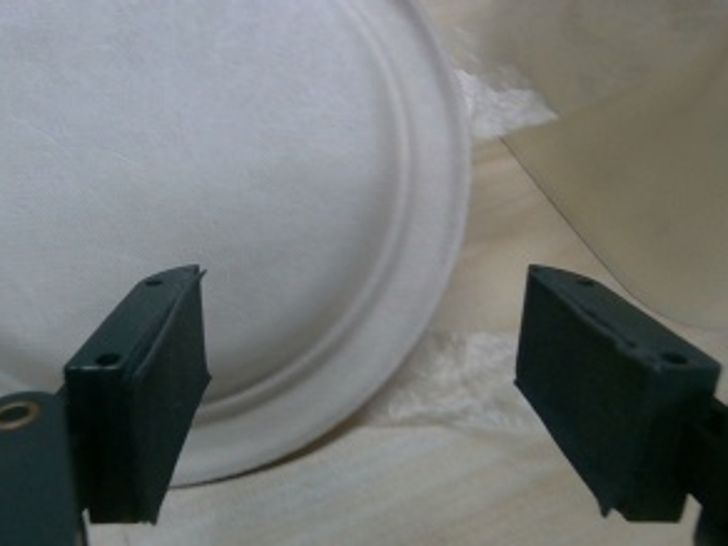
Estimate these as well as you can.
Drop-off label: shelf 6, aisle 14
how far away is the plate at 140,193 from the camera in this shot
approximately 13.8 cm
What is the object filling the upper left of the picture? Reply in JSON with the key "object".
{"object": "plate"}
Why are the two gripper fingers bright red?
They aren't red; they're dark, nearly black.
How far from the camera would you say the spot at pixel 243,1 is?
approximately 15.1 cm
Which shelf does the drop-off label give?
The drop-off label gives shelf 6.
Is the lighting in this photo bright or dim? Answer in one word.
Dim
